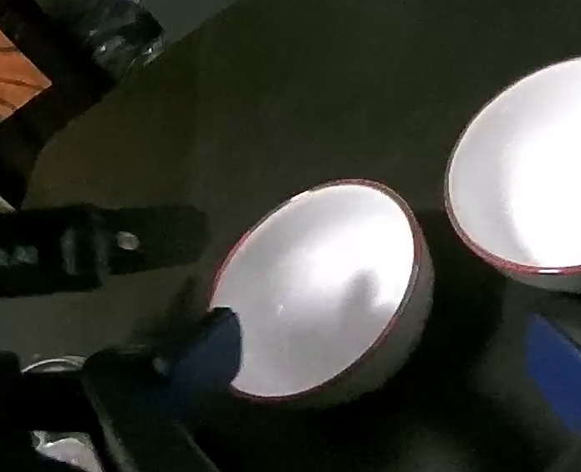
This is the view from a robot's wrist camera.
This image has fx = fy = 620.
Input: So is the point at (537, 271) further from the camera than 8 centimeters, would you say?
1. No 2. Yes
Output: 2
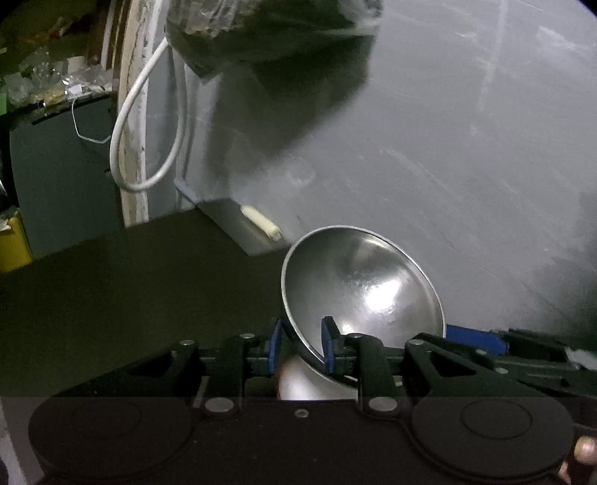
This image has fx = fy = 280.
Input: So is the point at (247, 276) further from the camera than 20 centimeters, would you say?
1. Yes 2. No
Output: 1
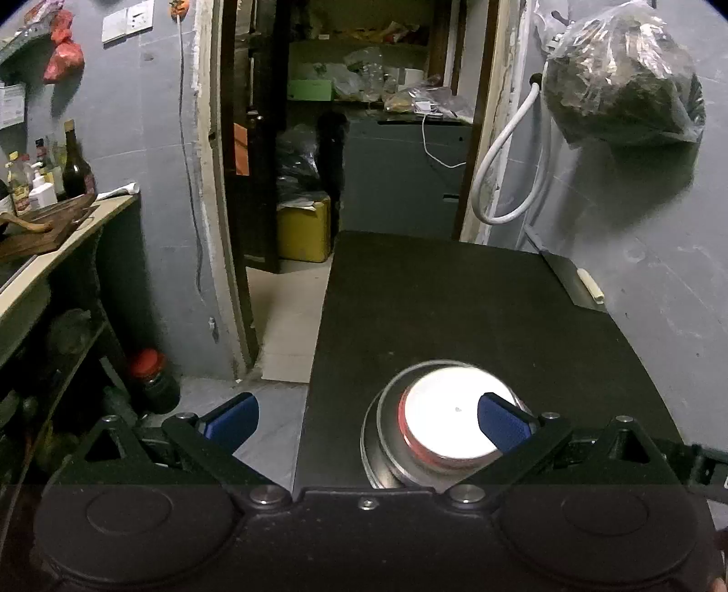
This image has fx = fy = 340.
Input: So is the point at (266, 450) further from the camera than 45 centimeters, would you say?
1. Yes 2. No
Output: 1
